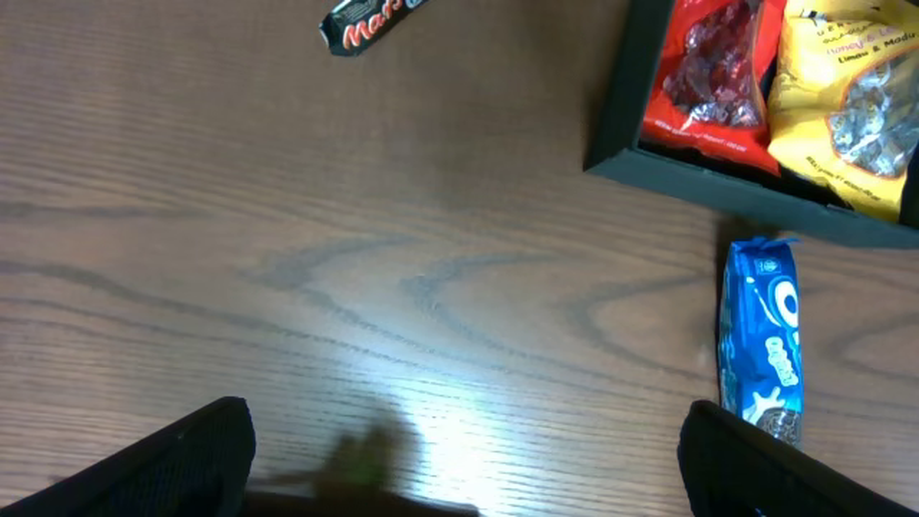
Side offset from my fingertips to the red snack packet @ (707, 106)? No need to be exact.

Right by 151 millimetres

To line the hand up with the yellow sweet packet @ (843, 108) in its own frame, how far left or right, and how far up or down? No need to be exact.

Right by 231 millimetres; up by 31 millimetres

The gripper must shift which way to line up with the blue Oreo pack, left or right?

Right

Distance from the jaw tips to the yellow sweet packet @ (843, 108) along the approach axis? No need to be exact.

221 millimetres

